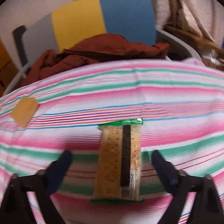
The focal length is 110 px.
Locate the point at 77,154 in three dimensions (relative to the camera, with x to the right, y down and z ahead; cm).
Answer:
(-4.9, 6.0, 13.8)

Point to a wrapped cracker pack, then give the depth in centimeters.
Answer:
(118, 162), 10.7 centimeters

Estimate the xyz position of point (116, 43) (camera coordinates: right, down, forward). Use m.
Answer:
(0.018, -0.262, 0.346)

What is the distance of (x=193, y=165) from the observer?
0.099 metres

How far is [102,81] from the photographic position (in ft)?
0.727

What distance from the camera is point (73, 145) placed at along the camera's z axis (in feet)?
0.483

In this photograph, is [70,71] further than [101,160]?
Yes

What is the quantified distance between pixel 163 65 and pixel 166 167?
0.813 feet

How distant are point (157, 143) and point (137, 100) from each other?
0.263ft

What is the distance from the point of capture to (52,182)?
58 mm

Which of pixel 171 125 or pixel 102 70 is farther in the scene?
pixel 102 70

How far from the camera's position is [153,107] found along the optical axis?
0.542ft

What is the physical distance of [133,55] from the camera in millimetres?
318

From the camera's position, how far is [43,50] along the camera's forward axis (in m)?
0.647

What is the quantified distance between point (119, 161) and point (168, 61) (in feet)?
0.938

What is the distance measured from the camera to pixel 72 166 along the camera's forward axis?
0.128 meters

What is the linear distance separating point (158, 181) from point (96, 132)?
0.365 ft

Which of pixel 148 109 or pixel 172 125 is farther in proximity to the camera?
pixel 148 109
